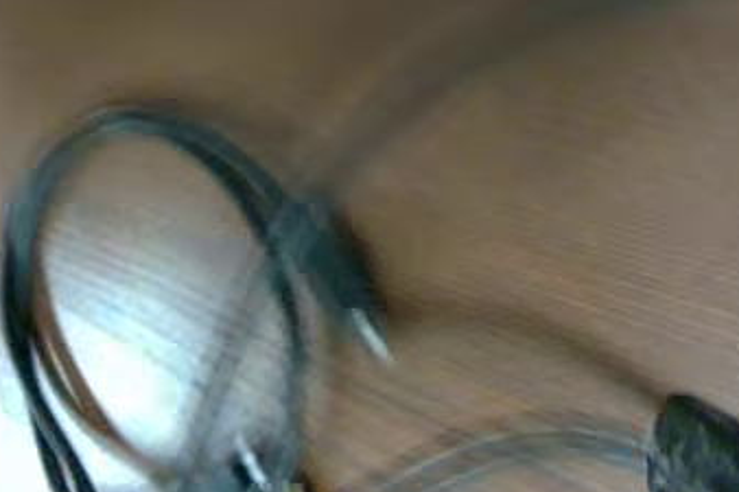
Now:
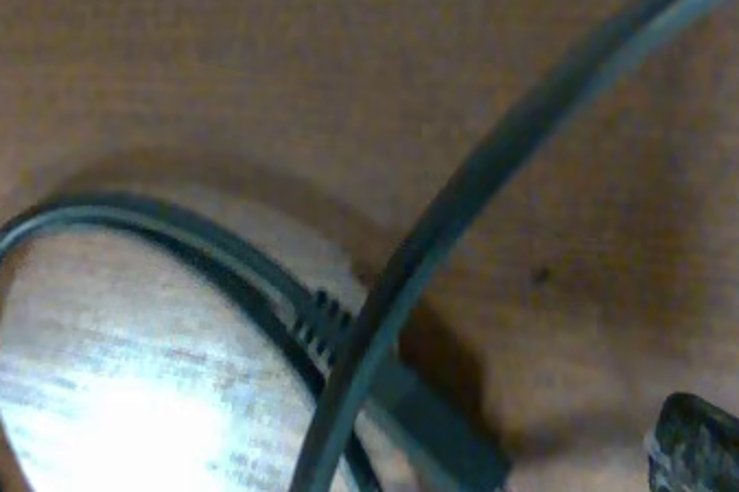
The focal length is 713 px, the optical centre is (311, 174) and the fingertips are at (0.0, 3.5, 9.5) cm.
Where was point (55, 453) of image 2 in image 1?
[82, 300]
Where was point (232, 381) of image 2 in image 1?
[219, 257]
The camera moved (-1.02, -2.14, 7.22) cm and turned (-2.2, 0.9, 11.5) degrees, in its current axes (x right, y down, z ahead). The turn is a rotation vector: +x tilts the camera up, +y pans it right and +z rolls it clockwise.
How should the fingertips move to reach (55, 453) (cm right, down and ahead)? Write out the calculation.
In image 1: (82, 300)
Lens distortion: small
Without the rotation = (82, 300) rotated by (2.2, -0.9, -11.5) degrees = (98, 317)
Disparity in y = 317 - 453 = -136 px
Pixels from centre = 317 - 174 = 143 px
Depth = (focal length * move down - pixels from centre * move ahead) / disparity = (713 * (-2.14) - 143 * 7.22) / (-136) = (-1525.82 - 1032.46) / (-136) = -2558.28 / (-136) = 18.8 cm
Right of the camera = (x - centre x) * depth / focal length = (55 - 311) * 18.8 / 713 = -6.8 cm
Down from the camera = (y - centre y) * depth / focal length = (453 - 174) * 18.8 / 713 = 7.4 cm
From the fingertips = (right, down, depth) - fingertips = (-6.8, 7.4, 18.8) - (0.0, 3.5, 9.5) = (-6.8, 3.9, 9.3) cm
Between the fingers? no
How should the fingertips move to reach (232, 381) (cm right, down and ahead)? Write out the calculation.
In image 1: (219, 257)
Lens distortion: small
Without the rotation = (219, 257) rotated by (2.2, -0.9, -11.5) degrees = (224, 247)
Disparity in y = 247 - 381 = -134 px
Pixels from centre = 247 - 174 = 73 px
Depth = (focal length * move down - pixels from centre * move ahead) / disparity = (713 * (-2.14) - 73 * 7.22) / (-134) = (-1525.82 - 527.06) / (-134) = -2052.88 / (-134) = 15.3 cm
Right of the camera = (x - centre x) * depth / focal length = (232 - 311) * 15.3 / 713 = -1.7 cm
Down from the camera = (y - centre y) * depth / focal length = (381 - 174) * 15.3 / 713 = 4.4 cm
From the fingertips = (right, down, depth) - fingertips = (-1.7, 4.4, 15.3) - (0.0, 3.5, 9.5) = (-1.7, 0.9, 5.8) cm
Between the fingers? no
